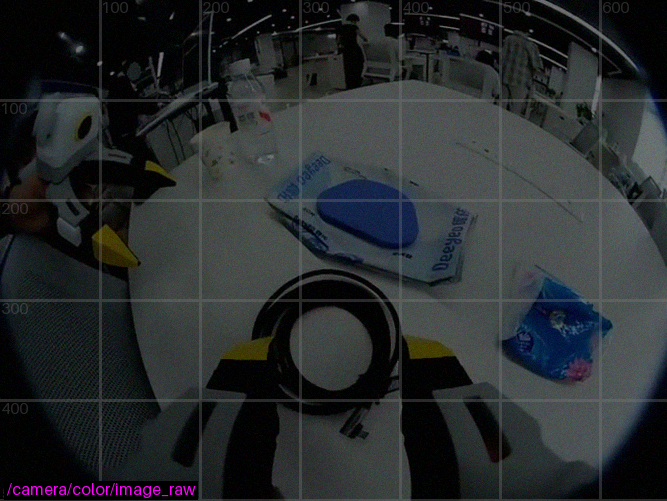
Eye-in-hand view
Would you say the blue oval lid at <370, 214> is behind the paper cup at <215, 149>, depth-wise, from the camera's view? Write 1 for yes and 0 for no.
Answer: 0
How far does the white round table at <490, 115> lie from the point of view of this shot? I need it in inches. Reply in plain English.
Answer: I'd estimate 18.1 in.
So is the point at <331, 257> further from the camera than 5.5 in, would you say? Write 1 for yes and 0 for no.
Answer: 1
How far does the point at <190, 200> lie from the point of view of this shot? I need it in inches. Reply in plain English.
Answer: 11.3 in from the camera.
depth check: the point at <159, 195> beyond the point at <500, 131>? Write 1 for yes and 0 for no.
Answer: 0
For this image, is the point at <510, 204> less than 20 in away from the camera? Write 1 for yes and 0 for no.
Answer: 1
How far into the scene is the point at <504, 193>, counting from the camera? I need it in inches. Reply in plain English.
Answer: The depth is 9.3 in.
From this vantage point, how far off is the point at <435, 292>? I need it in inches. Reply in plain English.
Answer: Depth: 6.5 in.
